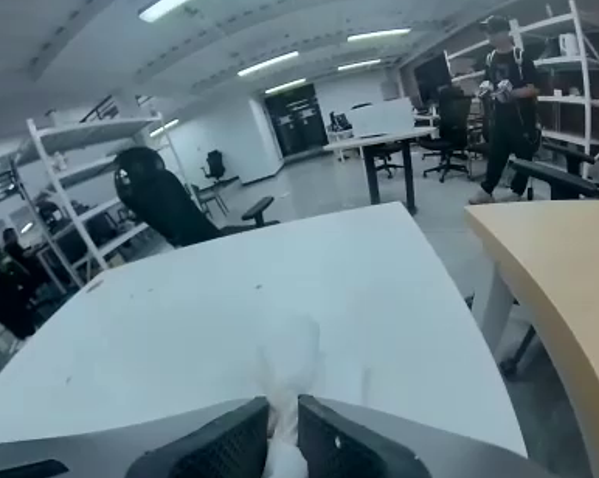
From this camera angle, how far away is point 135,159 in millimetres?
835

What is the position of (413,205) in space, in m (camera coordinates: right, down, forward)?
(1.092, -0.344, 2.197)

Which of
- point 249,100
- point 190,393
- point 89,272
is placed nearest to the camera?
point 190,393

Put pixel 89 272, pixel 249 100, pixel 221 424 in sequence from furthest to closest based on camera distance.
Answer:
pixel 249 100
pixel 89 272
pixel 221 424

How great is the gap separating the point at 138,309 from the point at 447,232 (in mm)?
1992

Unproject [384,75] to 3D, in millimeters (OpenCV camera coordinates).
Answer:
(2030, -3989, 5169)

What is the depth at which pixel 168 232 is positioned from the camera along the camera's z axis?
1.030 m

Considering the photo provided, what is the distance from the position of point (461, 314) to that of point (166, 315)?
30.3 centimetres

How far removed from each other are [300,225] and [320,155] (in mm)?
6626

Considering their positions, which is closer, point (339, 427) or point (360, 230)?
point (339, 427)

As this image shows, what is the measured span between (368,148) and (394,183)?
55.98 inches

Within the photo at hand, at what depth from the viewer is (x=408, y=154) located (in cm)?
202.9

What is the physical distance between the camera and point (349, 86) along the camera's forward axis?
5.440 meters

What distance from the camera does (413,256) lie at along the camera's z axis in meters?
0.231

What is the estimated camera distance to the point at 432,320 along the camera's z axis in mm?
152

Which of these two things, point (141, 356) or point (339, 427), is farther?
point (141, 356)

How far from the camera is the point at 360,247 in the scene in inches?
10.87

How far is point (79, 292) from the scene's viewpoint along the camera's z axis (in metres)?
0.469

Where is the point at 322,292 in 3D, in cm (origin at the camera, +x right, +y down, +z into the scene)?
(2.2, 5.0, 21.8)

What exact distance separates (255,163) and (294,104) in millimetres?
1872

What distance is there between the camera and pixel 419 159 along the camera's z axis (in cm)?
409.9

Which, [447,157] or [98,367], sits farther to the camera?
[447,157]

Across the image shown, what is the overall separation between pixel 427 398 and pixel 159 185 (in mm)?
1006
